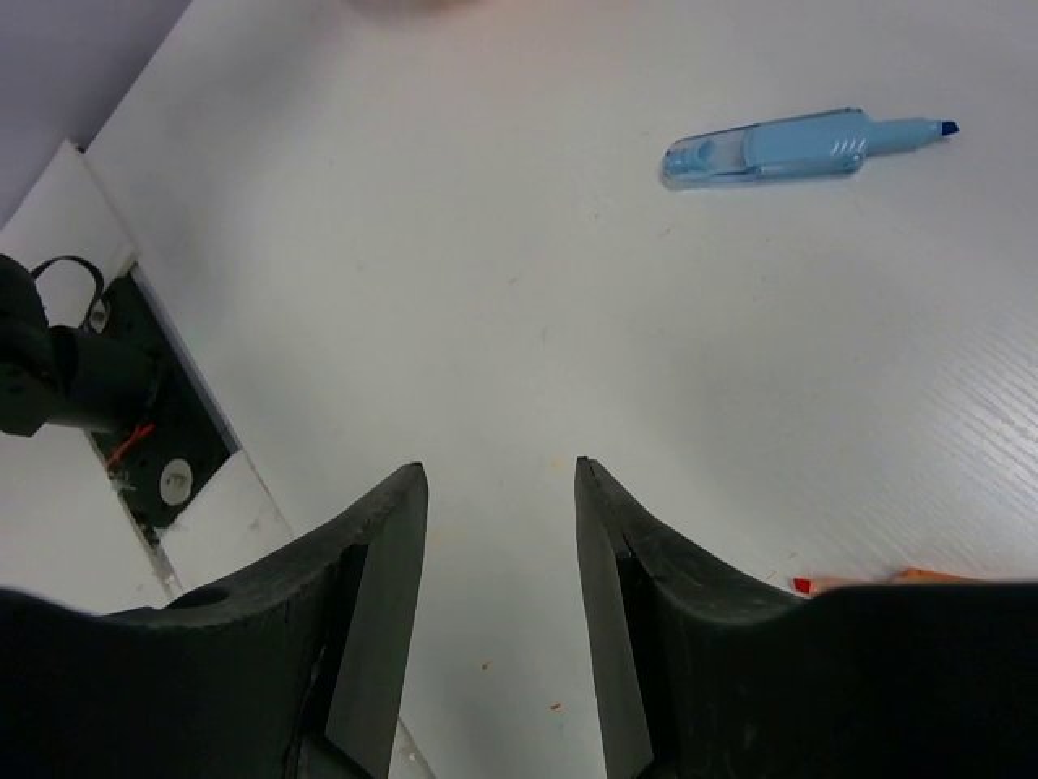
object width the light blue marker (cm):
2.6
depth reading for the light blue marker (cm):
26.2
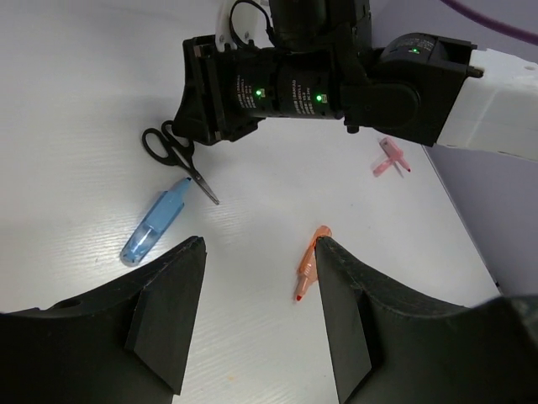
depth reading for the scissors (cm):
38.5
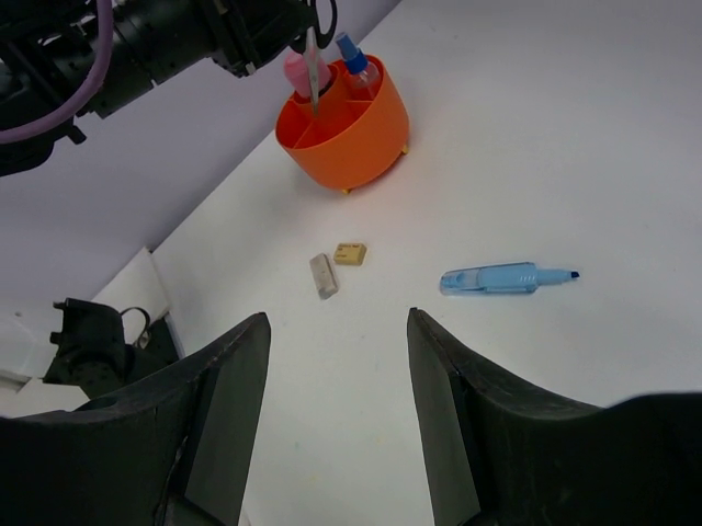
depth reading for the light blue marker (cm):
36.1
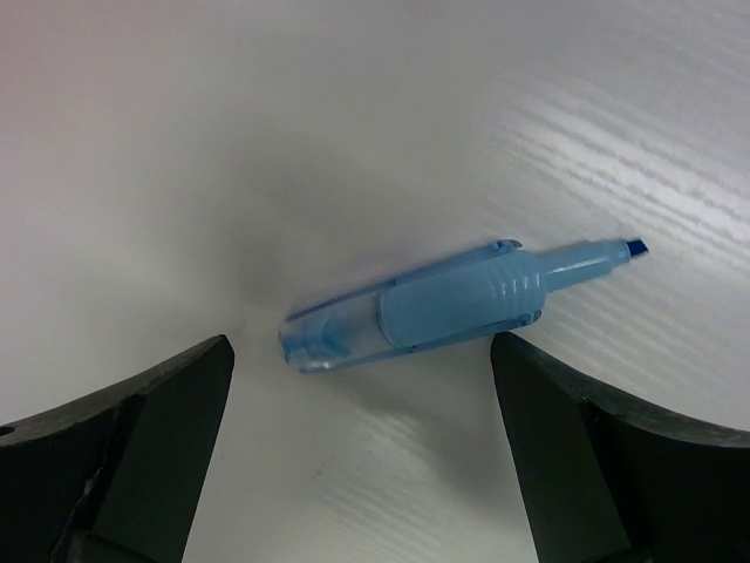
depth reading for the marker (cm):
13.2
